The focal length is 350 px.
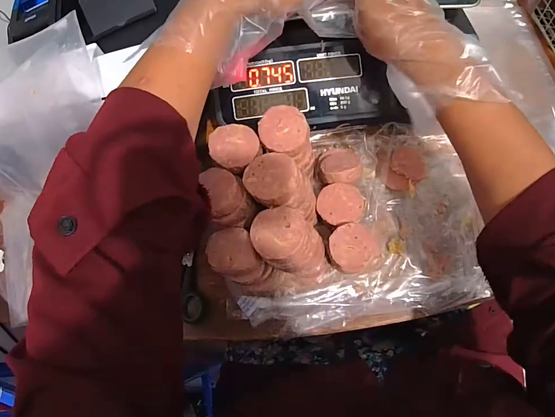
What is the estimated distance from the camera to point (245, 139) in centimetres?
29.7

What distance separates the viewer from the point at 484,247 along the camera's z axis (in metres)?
0.23

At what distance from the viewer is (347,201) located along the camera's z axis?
1.106ft

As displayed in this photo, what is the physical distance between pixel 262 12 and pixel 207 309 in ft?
0.97

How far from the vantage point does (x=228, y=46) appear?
240 mm

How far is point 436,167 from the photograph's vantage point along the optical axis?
37.2cm

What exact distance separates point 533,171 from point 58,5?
0.55 metres

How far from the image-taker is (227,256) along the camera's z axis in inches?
11.19

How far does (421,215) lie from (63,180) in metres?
0.34

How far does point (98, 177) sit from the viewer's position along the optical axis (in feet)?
0.57

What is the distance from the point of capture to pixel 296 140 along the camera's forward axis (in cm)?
29.6

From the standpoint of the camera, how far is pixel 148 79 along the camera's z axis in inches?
7.90

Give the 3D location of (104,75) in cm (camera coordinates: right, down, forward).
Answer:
(-17.3, -12.5, 29.9)

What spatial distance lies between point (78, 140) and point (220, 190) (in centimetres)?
12.2

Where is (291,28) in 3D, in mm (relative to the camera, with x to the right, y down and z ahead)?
(15, -204, 364)

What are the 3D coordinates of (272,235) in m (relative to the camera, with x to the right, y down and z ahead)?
(-0.004, 0.021, 0.267)

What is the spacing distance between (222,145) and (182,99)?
3.18 inches
